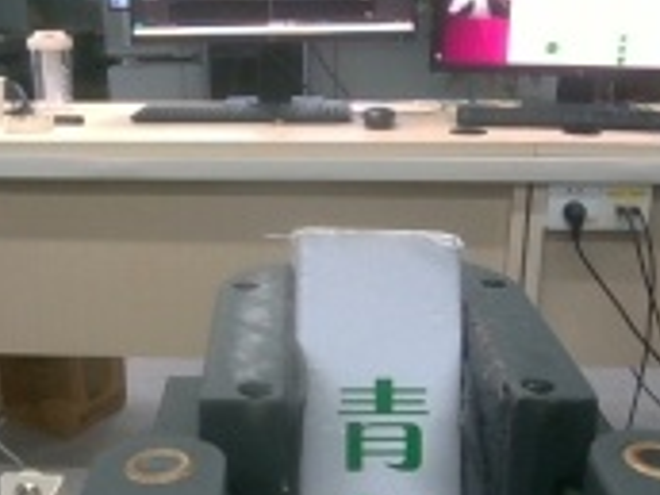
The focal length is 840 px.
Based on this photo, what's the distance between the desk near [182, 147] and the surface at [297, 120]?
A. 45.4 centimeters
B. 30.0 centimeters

B

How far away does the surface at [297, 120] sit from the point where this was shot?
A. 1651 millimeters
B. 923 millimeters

A

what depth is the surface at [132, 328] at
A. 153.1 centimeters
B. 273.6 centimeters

A

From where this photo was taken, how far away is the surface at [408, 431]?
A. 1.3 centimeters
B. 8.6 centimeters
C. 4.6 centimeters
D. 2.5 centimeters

B

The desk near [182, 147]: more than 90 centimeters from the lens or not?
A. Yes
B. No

A

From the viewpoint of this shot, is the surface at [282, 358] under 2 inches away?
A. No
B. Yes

A

